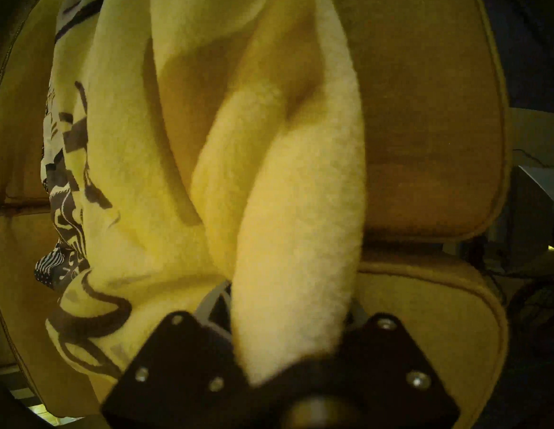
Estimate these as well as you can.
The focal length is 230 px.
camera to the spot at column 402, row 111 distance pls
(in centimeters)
Approx. 10.7 centimeters

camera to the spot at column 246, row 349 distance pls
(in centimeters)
Approx. 6.8 centimeters

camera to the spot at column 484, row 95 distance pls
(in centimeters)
Approx. 10.4 centimeters

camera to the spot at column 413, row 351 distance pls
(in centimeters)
Approx. 6.3 centimeters

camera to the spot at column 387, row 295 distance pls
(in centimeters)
Approx. 12.4 centimeters

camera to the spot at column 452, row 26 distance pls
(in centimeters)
Approx. 9.5 centimeters

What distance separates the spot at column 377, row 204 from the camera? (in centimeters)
Approx. 12.7 centimeters

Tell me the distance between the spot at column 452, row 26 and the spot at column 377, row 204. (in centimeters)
Approx. 11.0 centimeters

